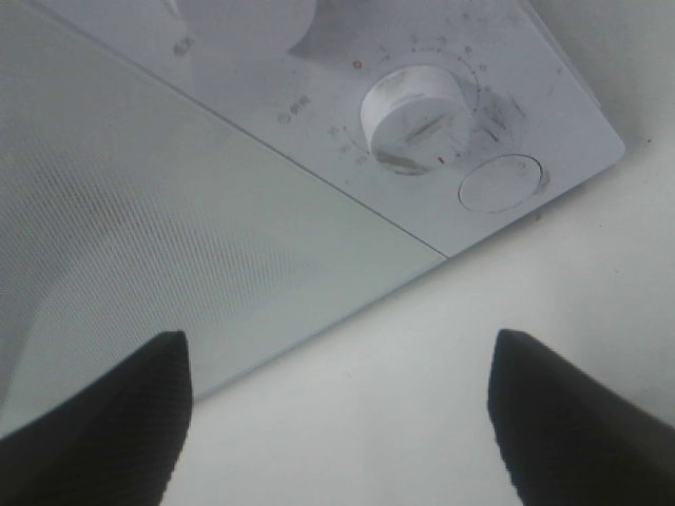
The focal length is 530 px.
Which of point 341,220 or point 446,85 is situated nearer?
point 446,85

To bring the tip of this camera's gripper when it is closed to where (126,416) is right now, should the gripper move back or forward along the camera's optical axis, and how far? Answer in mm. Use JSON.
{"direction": "back", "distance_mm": 32}

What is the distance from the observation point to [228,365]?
33.9 cm

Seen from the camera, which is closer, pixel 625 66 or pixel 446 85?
pixel 446 85

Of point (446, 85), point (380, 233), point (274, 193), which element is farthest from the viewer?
point (380, 233)

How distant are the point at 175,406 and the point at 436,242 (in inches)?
6.75

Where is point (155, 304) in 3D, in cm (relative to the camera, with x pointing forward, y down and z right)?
(27.3, 3.7, -9.4)

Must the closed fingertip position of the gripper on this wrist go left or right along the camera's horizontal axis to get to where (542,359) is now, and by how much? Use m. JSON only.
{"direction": "right", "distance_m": 0.039}

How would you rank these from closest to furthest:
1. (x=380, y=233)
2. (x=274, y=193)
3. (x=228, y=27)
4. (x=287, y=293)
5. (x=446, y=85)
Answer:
(x=228, y=27) → (x=446, y=85) → (x=274, y=193) → (x=380, y=233) → (x=287, y=293)

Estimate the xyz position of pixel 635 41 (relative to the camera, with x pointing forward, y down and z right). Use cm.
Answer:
(26.5, -9.5, 14.9)

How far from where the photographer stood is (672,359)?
198mm

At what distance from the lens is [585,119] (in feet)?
0.68

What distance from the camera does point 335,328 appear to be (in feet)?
1.09

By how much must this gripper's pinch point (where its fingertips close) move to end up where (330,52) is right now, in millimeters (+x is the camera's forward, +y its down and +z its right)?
(49, -89, -2)

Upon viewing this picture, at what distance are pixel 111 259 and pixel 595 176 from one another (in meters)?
0.23

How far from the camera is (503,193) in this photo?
23.3 cm

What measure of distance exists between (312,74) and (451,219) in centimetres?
10.4

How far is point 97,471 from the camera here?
7.8cm

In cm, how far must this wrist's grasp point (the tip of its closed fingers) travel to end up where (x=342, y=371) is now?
19.8

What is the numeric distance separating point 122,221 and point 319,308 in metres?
0.12

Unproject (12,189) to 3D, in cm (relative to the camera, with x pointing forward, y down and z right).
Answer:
(20.0, -1.6, -12.2)

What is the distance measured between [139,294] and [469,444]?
0.17 m

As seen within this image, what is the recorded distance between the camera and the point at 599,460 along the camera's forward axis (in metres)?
0.08

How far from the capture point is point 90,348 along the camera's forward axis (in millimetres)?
295

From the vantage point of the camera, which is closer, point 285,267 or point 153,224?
point 153,224

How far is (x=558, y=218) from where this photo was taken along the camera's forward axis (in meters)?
0.26

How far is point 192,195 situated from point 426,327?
5.62 inches
